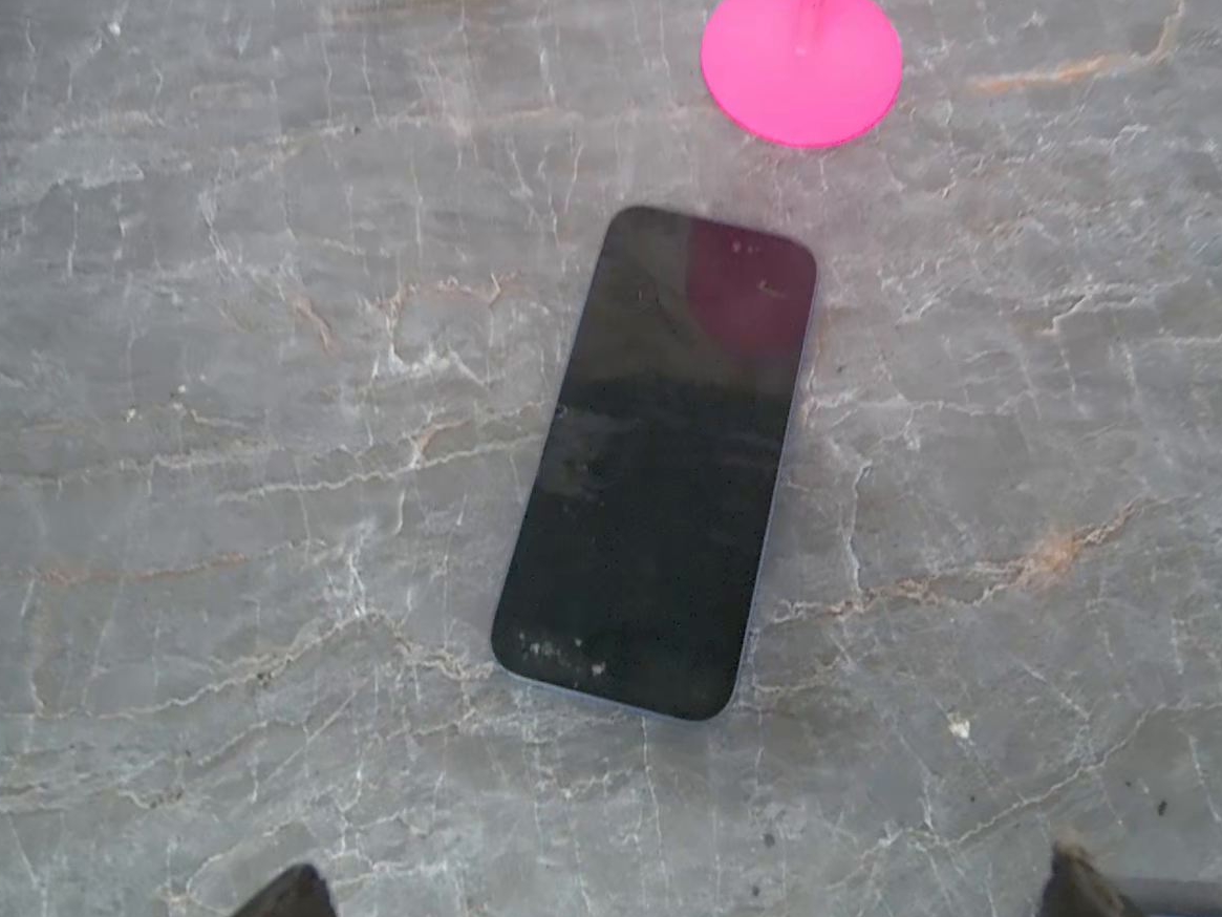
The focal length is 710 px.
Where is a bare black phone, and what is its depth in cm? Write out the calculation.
Pixel: (657, 460)
Opposite edges: (603, 698), (722, 221)
Size in pixels = sqrt((722 - 603)**2 + (698 - 221)**2) = 492 px
True size ~ 14.5 cm
Distance from the camera = focal length * true size / size in pixels = 710 * 14.5 / 492 = 20.9 cm
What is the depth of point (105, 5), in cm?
26.2
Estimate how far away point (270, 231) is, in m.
0.24
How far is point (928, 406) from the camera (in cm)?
23.0
